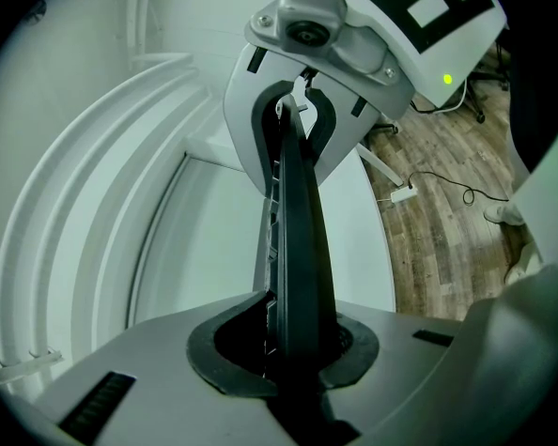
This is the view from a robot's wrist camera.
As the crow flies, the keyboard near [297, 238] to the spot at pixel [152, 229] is 1284 millimeters.
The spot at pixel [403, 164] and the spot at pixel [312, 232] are 1690 millimeters apart.
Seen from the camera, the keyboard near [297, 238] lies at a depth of 80 millimeters.
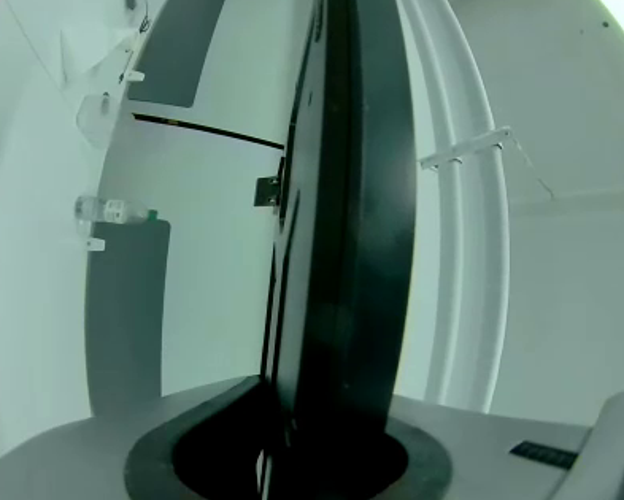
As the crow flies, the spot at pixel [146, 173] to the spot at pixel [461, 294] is 1532 millimeters.
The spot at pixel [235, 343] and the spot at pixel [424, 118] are 1598 millimeters apart.
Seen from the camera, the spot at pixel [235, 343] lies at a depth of 1075 millimeters.
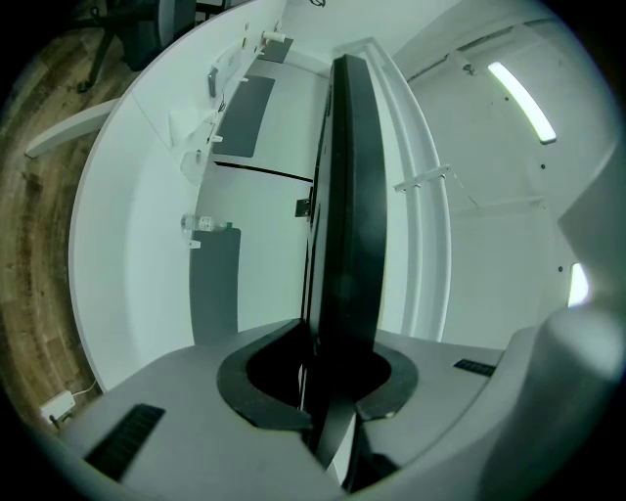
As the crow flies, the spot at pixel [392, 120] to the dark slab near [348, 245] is 1784 millimeters.
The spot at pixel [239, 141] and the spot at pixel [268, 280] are 978 millimeters apart.
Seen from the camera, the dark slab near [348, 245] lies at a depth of 59 millimeters.
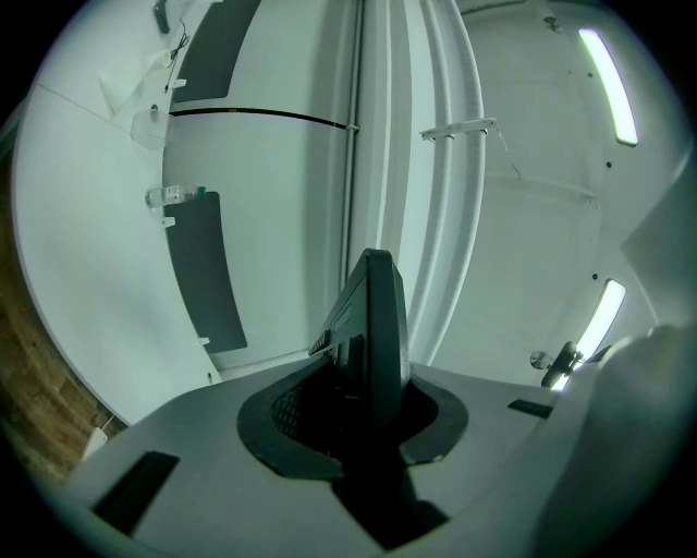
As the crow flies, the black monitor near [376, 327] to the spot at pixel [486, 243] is 2109 millimeters.
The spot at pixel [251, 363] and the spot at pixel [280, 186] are 1407 millimeters apart.
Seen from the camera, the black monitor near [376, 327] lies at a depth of 84 millimeters.
